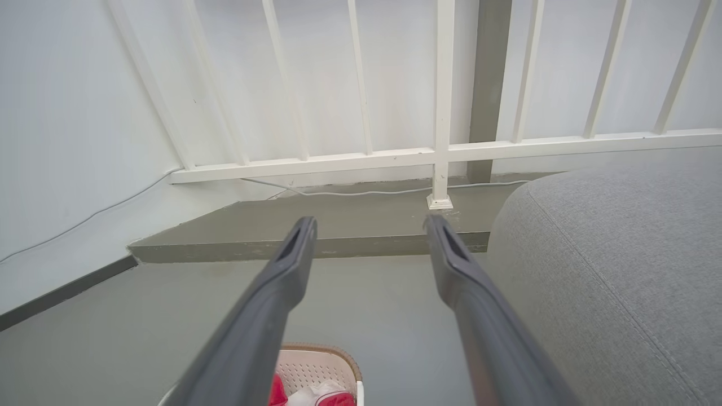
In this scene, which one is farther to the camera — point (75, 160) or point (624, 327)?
point (75, 160)

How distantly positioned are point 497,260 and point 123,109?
1.008m

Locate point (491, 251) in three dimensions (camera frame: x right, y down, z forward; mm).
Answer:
(252, 96, 526)

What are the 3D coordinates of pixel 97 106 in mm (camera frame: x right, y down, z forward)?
(-705, -255, 707)

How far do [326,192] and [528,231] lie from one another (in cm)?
73.4

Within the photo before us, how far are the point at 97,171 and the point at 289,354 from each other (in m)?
0.772

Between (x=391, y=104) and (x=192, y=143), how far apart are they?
2.205ft

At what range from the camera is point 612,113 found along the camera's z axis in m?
0.709

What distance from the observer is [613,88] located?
0.689 metres

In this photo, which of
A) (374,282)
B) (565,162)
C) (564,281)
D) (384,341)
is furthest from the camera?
(565,162)

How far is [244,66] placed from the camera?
904mm

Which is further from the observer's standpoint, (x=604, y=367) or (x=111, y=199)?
(x=111, y=199)

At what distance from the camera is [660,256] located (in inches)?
10.01

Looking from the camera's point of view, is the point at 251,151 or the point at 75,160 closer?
the point at 75,160

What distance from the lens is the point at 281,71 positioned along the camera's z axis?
0.690 m

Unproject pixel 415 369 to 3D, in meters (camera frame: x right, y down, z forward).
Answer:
(0.106, 0.319, 0.516)

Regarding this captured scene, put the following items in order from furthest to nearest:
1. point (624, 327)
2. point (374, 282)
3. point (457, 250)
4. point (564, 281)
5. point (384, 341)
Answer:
point (374, 282) > point (384, 341) > point (564, 281) > point (624, 327) > point (457, 250)

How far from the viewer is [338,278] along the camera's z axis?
744 mm

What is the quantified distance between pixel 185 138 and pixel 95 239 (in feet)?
1.339

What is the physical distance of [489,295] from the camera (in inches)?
2.89

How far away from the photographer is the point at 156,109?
0.779 m

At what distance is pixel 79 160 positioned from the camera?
72.0 centimetres

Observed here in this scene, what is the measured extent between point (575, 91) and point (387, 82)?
0.531 metres
